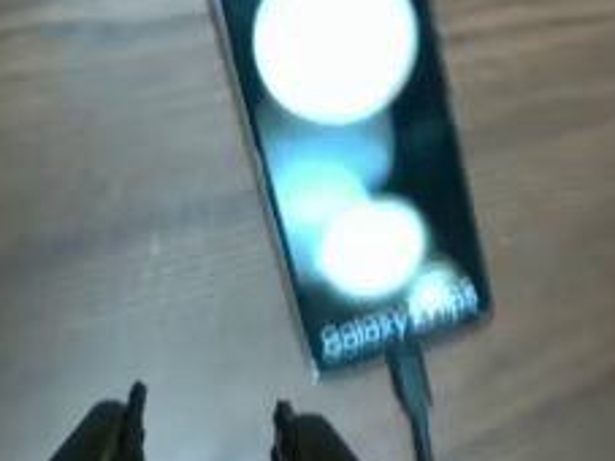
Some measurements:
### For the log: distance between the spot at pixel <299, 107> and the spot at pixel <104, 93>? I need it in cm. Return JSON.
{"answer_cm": 6.4}

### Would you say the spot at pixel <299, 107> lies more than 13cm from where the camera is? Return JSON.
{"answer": true}

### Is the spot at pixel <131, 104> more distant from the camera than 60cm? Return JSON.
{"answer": false}

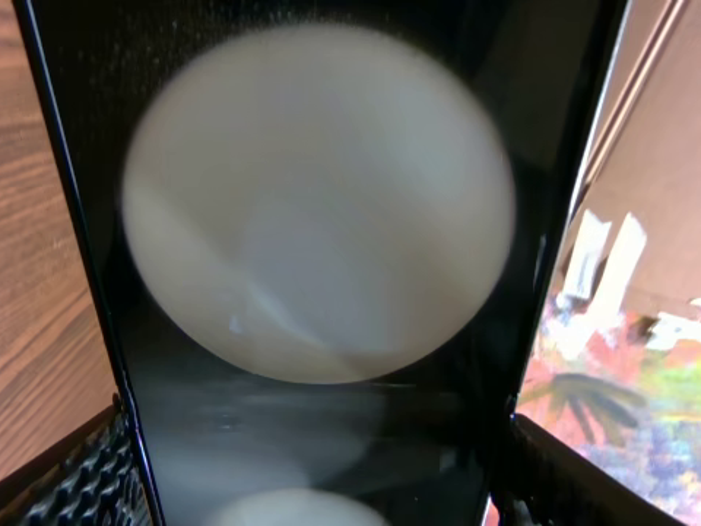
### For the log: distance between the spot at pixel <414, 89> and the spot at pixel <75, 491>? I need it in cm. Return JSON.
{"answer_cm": 7.3}

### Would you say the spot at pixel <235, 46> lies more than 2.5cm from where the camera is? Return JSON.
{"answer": true}

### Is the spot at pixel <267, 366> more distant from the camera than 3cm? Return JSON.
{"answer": true}

